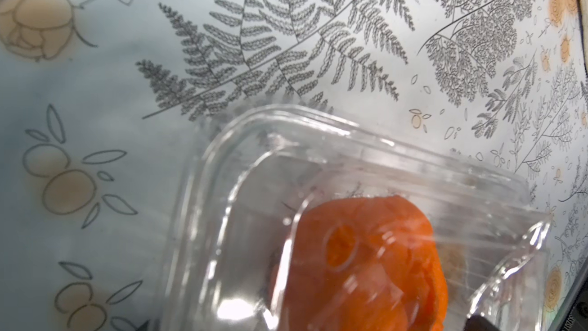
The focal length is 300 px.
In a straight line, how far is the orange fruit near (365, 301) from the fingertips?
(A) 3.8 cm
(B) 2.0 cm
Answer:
B
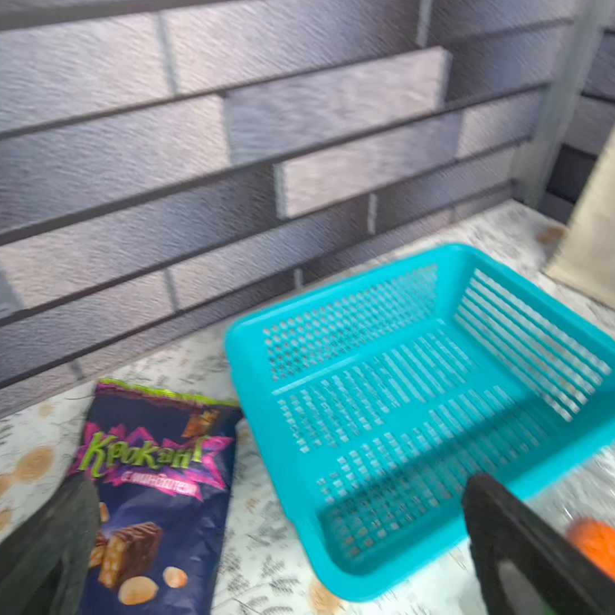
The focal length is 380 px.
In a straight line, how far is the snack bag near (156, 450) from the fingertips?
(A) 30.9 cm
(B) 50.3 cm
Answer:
A
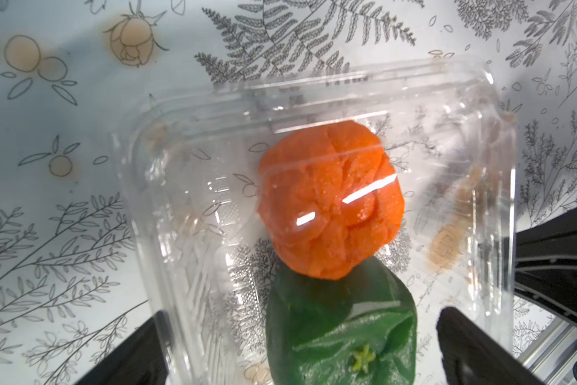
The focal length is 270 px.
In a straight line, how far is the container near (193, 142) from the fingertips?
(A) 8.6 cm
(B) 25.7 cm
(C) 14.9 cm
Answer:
A
